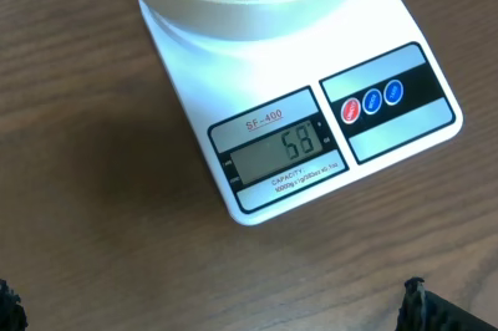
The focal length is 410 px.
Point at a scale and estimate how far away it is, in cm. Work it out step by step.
Location: (315, 105)
Edge pixels: (188, 117), (412, 19)
Size in the image = √((412 − 188)² + (117 − 19)²) = 244 px
Physical size ≈ 15.0 cm
Depth = focal length × physical size / size in the image = 410 × 15.0 / 244 = 25.2 cm
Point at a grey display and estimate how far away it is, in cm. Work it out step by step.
Location: (279, 151)
Edge pixels: (237, 169), (317, 134)
Size in the image = √((317 − 237)² + (169 − 134)²) = 87 px
Physical size ≈ 5.1 cm
Depth = focal length × physical size / size in the image = 410 × 5.1 / 87 = 24.0 cm
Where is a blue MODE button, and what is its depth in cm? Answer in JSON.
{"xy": [392, 92], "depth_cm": 23.9}
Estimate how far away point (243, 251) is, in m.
0.239
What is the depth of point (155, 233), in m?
0.243
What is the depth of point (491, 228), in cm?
23.8
